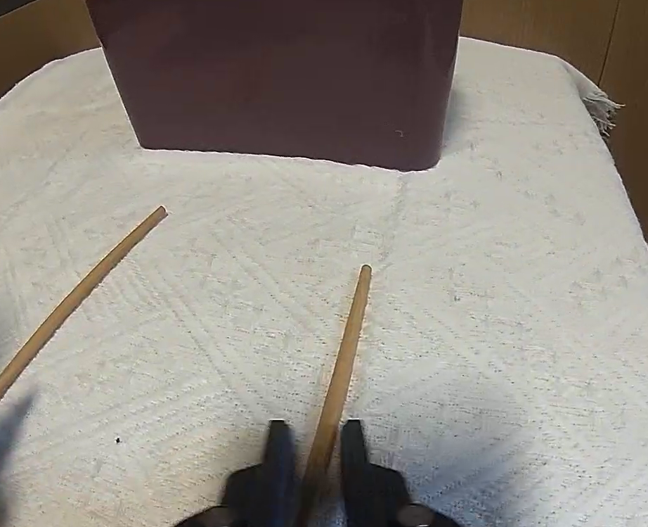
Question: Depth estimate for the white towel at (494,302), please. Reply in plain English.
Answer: The white towel at (494,302) has a depth from the camera of 153 millimeters.

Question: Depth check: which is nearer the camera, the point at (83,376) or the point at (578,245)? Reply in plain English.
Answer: Of the point at (83,376) and the point at (578,245), the camera is closer to the point at (83,376).

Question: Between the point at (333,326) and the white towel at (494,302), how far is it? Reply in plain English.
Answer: The actual distance between the white towel at (494,302) and the point at (333,326) is close to 61 millimeters.

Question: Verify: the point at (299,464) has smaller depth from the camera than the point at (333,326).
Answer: Yes.

